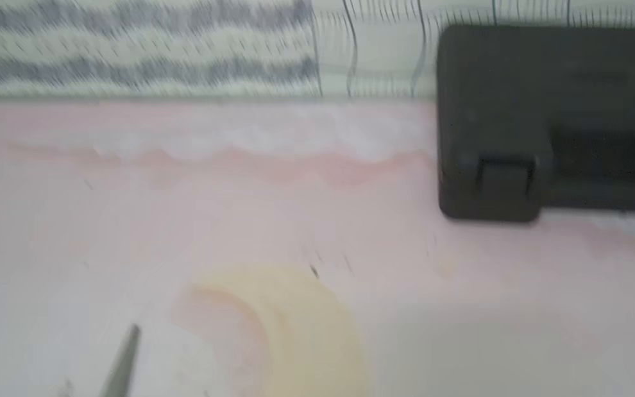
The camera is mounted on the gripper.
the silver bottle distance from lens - Not in view
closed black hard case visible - Yes
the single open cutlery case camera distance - Not in view
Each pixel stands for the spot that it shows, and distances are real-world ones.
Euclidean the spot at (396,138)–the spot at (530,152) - 0.130 m
